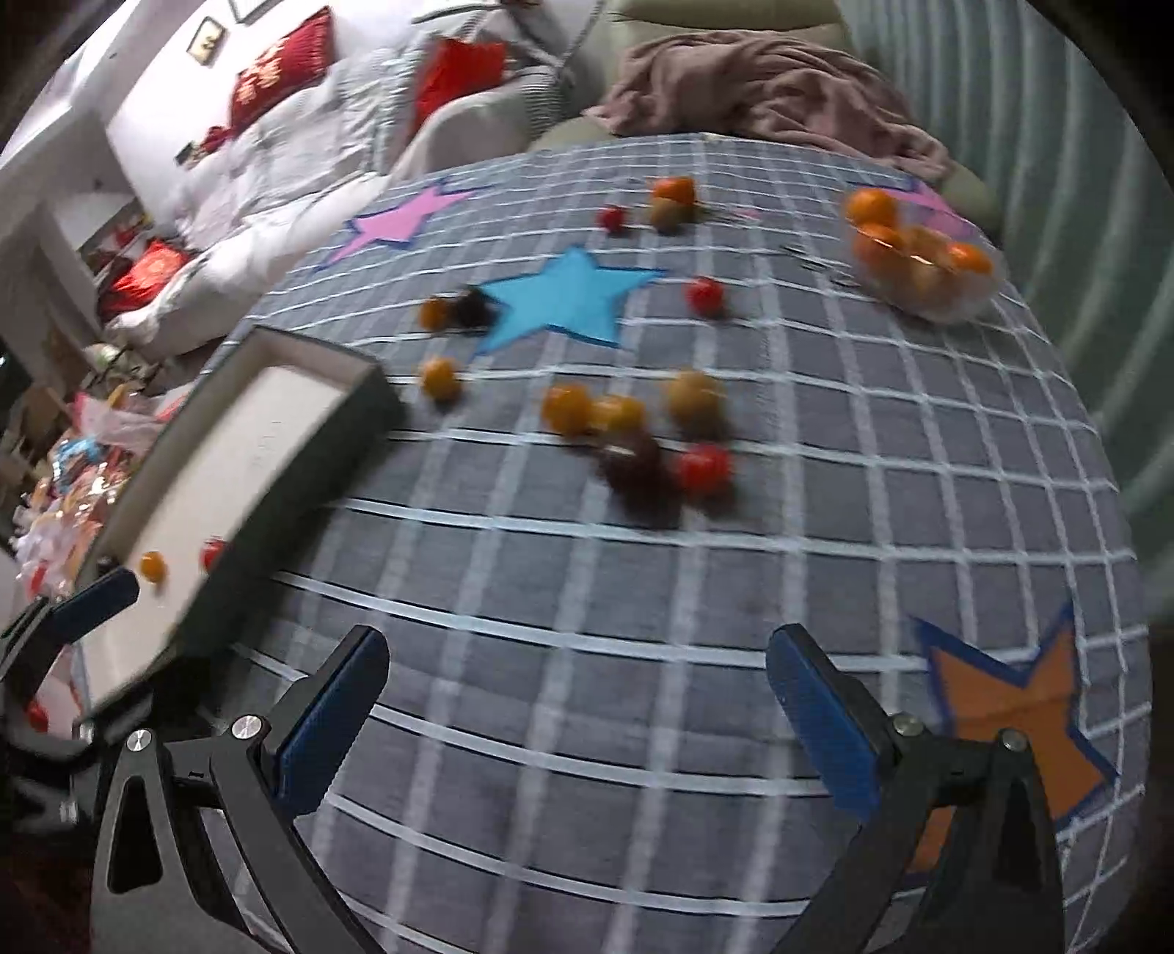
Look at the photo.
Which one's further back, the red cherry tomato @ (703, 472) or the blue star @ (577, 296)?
It would be the blue star.
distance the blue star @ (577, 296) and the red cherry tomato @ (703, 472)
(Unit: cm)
Estimated: 15.5 centimeters.
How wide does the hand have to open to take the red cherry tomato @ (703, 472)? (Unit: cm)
Around 2.0 centimeters, I'd say.
